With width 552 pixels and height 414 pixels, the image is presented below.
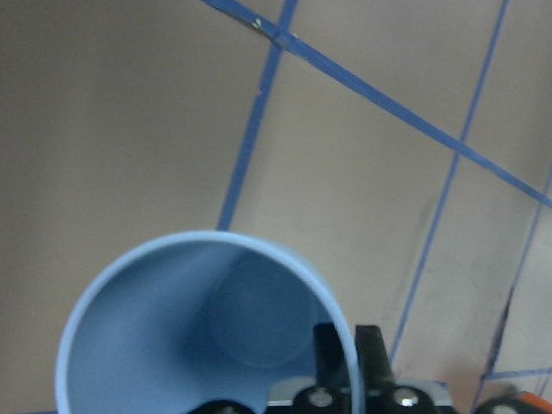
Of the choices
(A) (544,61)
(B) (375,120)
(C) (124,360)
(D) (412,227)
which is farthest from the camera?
(A) (544,61)

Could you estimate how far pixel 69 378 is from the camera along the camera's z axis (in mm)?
147

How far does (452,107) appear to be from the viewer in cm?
46.4

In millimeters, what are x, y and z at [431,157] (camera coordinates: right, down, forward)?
(134, -43, 462)

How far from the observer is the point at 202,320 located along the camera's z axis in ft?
0.738

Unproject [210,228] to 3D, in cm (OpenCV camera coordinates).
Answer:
(-3.9, 1.3, 32.6)

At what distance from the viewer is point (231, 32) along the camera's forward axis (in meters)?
0.298

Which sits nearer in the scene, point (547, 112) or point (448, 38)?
point (448, 38)

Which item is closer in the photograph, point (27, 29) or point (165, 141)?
point (27, 29)

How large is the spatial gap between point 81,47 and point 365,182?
0.758 ft

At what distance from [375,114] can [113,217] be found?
20.8 centimetres

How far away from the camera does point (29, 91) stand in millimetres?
241

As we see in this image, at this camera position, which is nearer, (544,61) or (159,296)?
(159,296)

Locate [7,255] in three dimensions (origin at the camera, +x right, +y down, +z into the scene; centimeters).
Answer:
(-12.2, 2.2, 25.4)

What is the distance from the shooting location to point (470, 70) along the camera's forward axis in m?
0.466

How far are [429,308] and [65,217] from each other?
38.2 centimetres

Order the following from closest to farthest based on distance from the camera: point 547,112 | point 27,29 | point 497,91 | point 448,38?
1. point 27,29
2. point 448,38
3. point 497,91
4. point 547,112

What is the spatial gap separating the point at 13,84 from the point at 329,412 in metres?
0.200

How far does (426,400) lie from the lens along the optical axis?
106 millimetres

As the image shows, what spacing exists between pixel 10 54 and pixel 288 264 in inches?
6.41

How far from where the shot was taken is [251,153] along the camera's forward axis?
331 mm

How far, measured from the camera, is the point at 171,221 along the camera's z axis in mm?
307

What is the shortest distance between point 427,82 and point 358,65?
87 millimetres
